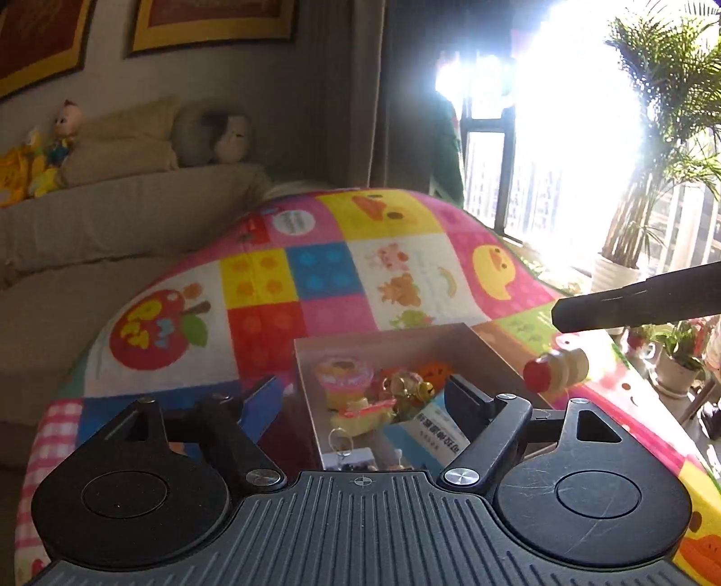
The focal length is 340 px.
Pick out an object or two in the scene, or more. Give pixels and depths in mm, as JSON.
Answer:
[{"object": "pink cardboard box", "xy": [405, 336], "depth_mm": 361}, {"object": "pink lidded cup", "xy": [344, 376], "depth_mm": 317}]

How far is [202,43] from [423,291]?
129.3 centimetres

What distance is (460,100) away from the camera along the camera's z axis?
9.062 feet

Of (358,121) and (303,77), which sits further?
(303,77)

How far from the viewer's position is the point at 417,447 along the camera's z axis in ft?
0.816

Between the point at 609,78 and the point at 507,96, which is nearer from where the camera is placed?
the point at 609,78

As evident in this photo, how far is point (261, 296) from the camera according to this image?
43.6 centimetres

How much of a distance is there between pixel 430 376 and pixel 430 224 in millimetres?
352

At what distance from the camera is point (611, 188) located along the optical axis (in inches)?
65.89

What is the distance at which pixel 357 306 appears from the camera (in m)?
0.481

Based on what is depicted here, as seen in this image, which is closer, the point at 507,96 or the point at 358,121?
the point at 358,121

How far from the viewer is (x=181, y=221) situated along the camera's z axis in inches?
38.67

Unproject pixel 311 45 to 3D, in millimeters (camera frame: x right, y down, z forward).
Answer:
(-205, -1029, 1086)

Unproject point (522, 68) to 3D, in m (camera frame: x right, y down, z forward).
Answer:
(1.290, -1.835, 2.007)

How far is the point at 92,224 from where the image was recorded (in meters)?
0.863

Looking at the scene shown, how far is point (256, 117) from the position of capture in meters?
1.140

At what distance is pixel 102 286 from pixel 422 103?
1.215 m

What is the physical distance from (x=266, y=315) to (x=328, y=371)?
0.144 meters
